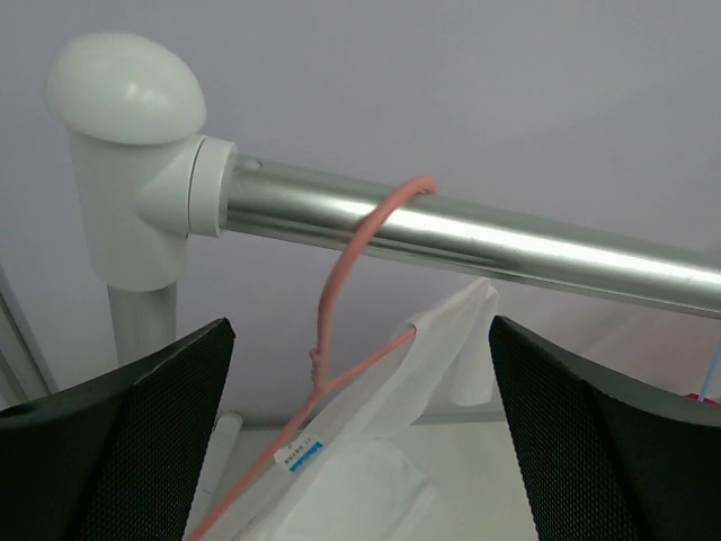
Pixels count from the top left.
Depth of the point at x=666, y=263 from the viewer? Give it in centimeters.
12.4
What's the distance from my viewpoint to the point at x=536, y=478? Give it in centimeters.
11.0
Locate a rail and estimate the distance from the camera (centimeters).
x=507, y=242, 11.4 centimeters
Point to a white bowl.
Not in frame
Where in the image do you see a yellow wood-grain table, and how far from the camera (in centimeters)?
Can't see any yellow wood-grain table
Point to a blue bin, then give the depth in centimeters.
Can't see any blue bin
